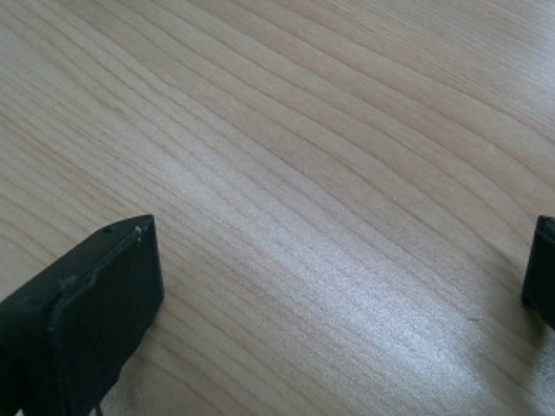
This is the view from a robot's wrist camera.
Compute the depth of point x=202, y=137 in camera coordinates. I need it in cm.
The camera depth at point x=202, y=137 is 12.2 centimeters.
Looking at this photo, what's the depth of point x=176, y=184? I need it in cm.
The estimated depth of point x=176, y=184 from the camera is 11.5 centimeters.
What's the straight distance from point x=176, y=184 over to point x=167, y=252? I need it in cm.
The distance from point x=176, y=184 to point x=167, y=252 is 2.1 centimeters.
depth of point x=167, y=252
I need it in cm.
The distance from the camera to point x=167, y=252 is 10.5 centimeters.
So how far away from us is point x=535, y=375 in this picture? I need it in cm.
From the lens, point x=535, y=375 is about 8.4 centimeters away.
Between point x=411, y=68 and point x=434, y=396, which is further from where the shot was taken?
Comparing point x=434, y=396 with point x=411, y=68, the object at greater depth is point x=411, y=68.
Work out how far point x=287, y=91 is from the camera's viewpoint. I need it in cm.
Measured from the camera, point x=287, y=91 is 12.9 centimeters away.
